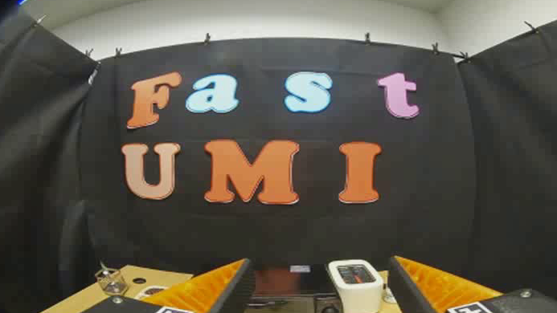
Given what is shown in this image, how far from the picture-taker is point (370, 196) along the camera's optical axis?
986mm

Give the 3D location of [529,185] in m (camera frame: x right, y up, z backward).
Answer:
(0.933, -0.110, -0.646)

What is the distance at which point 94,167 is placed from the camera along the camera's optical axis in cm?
102.5

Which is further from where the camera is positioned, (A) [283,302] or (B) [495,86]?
(B) [495,86]

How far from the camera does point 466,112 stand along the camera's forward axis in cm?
97.8

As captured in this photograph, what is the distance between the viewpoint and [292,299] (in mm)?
504

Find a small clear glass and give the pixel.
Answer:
[111, 282]

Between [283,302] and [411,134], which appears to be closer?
[283,302]

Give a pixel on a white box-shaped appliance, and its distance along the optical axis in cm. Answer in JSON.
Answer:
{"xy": [356, 286], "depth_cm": 57.0}

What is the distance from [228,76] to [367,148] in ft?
2.230

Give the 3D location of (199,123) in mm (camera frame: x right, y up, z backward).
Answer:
(-333, 158, -1065)

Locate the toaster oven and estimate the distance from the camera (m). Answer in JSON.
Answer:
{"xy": [288, 305], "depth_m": 0.501}

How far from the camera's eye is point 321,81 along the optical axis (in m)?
1.045

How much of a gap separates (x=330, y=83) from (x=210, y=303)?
1.064 meters

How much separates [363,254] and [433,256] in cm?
33.1

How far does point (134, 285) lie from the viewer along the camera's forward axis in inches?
31.45

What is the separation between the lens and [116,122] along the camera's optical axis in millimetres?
1100

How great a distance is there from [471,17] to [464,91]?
1.588 feet

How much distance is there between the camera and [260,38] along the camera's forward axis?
108.8 cm
